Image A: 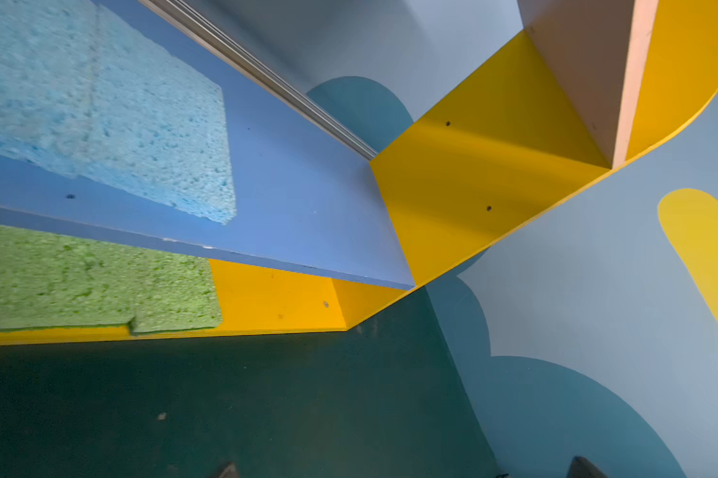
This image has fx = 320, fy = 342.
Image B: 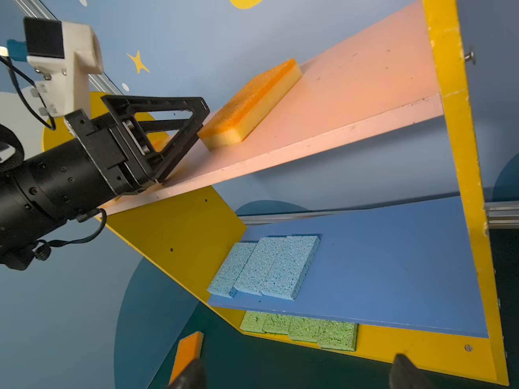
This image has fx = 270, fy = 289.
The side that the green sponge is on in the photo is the right.
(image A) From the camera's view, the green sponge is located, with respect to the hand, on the left.
